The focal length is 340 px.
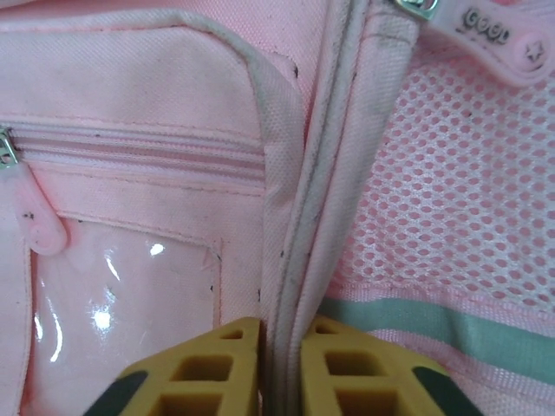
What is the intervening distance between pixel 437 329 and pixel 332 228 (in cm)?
5.1

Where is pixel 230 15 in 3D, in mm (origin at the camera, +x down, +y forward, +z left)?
(-56, 98, 13)

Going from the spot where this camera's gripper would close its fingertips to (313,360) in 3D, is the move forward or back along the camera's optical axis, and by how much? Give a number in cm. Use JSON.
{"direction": "back", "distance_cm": 2.6}

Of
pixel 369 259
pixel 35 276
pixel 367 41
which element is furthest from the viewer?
pixel 35 276

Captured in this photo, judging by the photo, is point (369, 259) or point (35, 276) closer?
point (369, 259)

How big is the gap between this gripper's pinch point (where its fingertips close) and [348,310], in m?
0.022

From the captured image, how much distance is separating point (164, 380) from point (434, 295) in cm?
7.8

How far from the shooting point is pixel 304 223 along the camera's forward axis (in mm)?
79

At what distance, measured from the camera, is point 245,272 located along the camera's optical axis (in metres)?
0.108

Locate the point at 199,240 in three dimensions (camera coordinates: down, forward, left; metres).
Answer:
(0.011, 0.115, 0.026)

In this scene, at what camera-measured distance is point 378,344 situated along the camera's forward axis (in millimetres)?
72

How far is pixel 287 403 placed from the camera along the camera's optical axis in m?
0.077

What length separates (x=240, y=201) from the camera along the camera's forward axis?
10.6 cm

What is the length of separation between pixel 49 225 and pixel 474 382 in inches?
5.89

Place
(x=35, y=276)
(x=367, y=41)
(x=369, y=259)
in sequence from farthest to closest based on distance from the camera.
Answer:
(x=35, y=276) → (x=369, y=259) → (x=367, y=41)

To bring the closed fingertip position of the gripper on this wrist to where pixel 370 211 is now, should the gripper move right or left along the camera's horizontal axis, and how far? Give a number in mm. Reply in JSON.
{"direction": "right", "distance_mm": 27}

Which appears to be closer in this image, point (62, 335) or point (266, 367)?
point (266, 367)

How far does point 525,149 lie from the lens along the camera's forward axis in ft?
0.283

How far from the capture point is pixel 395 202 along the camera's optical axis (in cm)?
9.9

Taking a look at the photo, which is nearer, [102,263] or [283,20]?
[283,20]

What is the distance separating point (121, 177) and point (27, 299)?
0.071 m

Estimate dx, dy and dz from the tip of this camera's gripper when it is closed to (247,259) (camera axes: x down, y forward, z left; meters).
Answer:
(-0.018, 0.014, 0.010)

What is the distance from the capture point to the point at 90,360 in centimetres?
13.8

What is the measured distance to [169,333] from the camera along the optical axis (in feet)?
0.411

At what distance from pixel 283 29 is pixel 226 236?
0.063 m

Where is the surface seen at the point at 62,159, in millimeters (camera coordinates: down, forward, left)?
(-17, 123, 77)

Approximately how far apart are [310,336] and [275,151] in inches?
1.74
